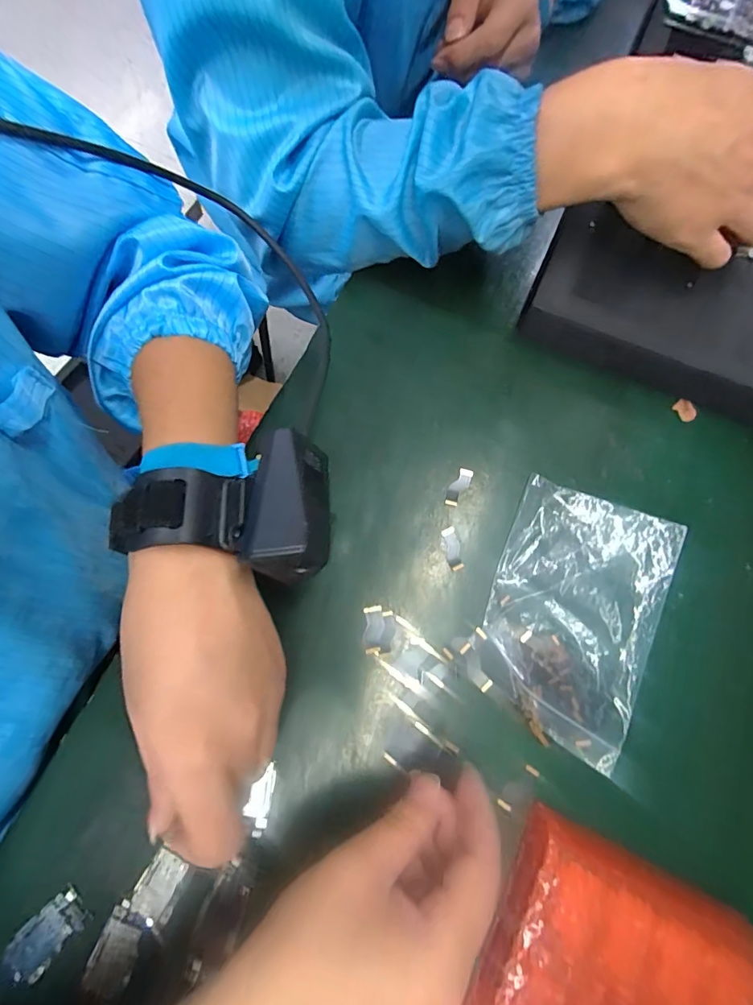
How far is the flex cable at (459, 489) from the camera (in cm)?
30.0
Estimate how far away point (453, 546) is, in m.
0.286
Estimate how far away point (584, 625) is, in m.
0.265
